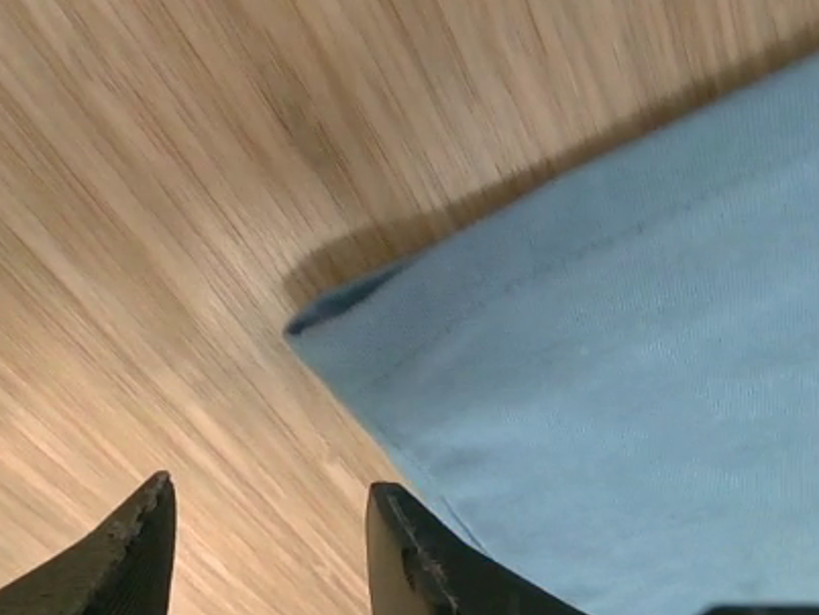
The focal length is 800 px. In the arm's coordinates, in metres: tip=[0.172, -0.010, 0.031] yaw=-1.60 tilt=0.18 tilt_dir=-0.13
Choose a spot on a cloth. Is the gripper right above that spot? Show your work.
Cloth: pixel (654, 383)
Where the gripper would land: (274, 413)
Offset right in the picture ≈ 0.078 m
Offset up in the picture ≈ 0.009 m
Picture right, in the arm's axes = (cos(yaw), sin(yaw)) = (cos(-1.60), sin(-1.60)) = (-0.029, -1.000)
Picture up, in the arm's axes = (-sin(yaw), cos(yaw)) = (1.000, -0.029)
Move = offset right × picture right + offset up × picture up = 0.078 × (-0.029, -1.000) + 0.009 × (1.000, -0.029) = (0.007, -0.078) m
New position = tip + move = (0.172, -0.010) + (0.007, -0.078) = (0.179, -0.088) m
Distance to move = √(0.007² + (-0.078)²) = 0.078 m
Lined up (within 0.02 m)? 0.078 ≥ 0.02, so no
